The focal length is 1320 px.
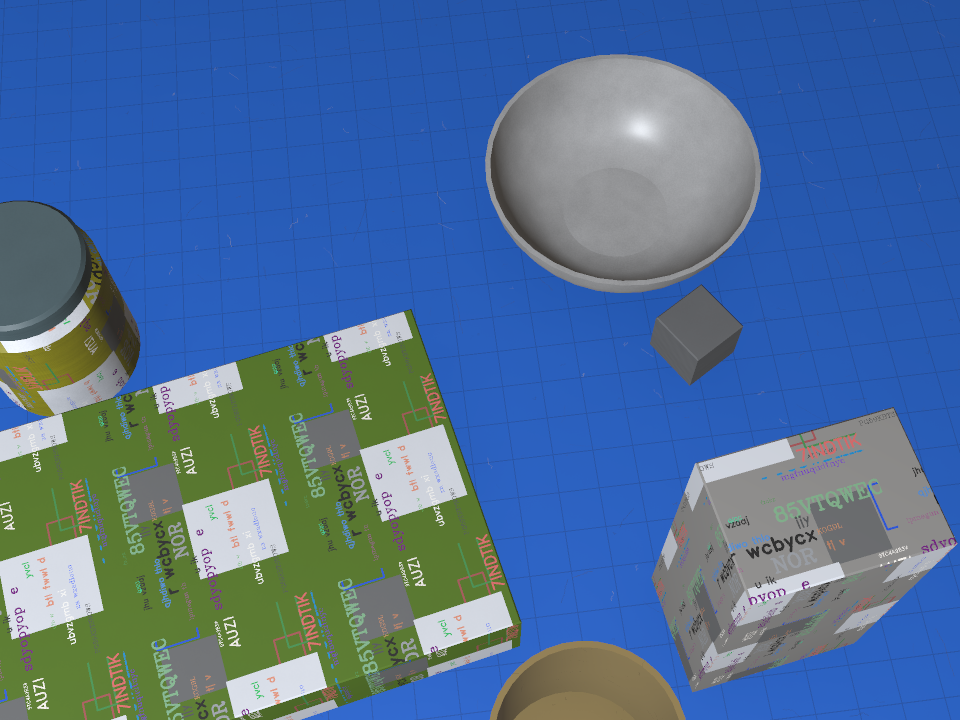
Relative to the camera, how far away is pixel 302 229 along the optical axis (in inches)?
32.13

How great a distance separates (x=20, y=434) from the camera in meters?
0.704

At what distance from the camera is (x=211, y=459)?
69.6cm

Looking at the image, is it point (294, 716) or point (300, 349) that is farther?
point (300, 349)

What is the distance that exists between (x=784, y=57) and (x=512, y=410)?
0.310 meters

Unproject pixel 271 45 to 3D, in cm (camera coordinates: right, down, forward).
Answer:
(-13.8, -20.8, 87.7)

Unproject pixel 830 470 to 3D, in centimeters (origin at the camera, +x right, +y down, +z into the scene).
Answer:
(14.8, 4.7, 55.9)

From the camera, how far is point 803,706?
0.689 metres

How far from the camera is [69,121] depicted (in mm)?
852

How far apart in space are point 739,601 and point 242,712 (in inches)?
9.83

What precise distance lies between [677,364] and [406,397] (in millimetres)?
163

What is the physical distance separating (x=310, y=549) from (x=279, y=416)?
76mm

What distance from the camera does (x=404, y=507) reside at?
684 mm

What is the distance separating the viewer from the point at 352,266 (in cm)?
80.4

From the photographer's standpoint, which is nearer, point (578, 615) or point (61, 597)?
point (61, 597)

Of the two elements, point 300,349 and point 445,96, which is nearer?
point 300,349

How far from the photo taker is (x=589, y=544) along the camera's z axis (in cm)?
72.8
